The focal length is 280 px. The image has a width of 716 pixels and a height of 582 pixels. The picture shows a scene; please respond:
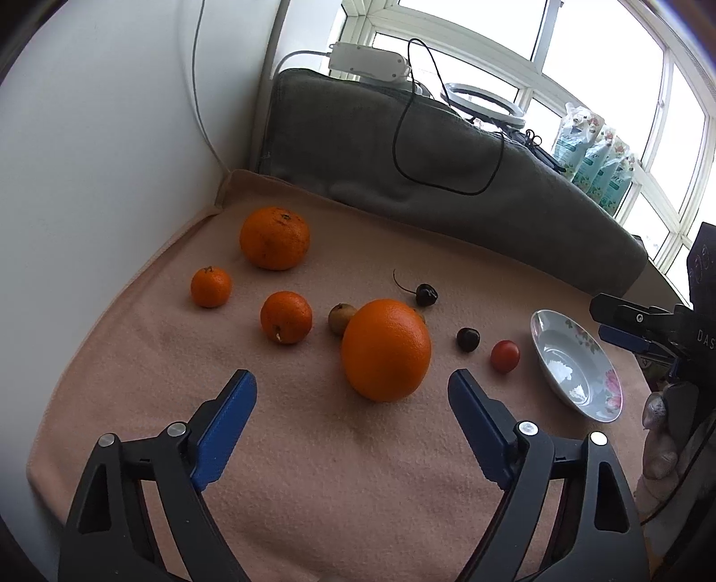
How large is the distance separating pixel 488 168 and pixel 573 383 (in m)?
0.31

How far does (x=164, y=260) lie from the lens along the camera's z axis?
235 mm

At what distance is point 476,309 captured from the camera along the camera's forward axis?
313mm

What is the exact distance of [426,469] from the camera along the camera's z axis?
0.16 m

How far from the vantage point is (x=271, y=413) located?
166 mm

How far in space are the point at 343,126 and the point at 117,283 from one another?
334 mm

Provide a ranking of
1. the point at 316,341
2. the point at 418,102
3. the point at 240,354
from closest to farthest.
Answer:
the point at 240,354
the point at 316,341
the point at 418,102

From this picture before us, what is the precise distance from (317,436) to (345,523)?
6.1 cm

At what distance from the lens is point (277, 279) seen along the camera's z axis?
0.27 meters

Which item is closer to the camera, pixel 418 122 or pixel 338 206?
pixel 418 122

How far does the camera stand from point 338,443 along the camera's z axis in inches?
6.36

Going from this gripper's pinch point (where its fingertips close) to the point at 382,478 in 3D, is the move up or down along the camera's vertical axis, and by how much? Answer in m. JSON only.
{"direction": "down", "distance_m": 0.081}

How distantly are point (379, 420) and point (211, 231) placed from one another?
27.4 centimetres

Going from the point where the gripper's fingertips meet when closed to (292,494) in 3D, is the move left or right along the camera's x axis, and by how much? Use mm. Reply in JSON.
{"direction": "left", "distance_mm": 35}

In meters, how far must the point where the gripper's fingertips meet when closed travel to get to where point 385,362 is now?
0.04

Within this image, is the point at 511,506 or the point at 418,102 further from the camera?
the point at 418,102

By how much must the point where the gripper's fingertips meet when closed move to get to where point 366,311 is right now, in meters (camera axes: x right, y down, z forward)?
(0.009, -0.025, 0.060)

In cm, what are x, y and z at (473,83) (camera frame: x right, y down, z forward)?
(49.4, -88.4, 79.6)

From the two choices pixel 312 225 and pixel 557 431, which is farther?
pixel 312 225

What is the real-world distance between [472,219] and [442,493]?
35.4 cm

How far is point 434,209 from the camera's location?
373 millimetres

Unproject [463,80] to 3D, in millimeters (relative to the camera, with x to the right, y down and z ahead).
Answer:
(452, -887, 798)

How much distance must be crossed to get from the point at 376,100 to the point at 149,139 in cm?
28.4

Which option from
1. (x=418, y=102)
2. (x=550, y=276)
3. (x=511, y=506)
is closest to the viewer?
(x=511, y=506)

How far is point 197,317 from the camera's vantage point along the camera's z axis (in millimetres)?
202

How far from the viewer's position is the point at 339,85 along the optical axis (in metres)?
0.30

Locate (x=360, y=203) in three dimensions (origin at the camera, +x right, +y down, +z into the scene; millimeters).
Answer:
(10, -138, 390)
